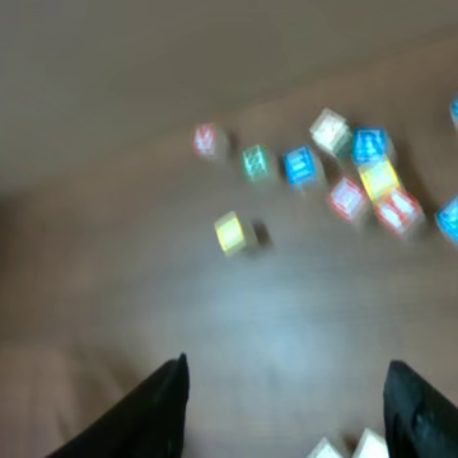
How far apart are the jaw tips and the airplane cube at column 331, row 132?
around 34cm

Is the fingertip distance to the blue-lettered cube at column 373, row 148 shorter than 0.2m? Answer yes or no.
no

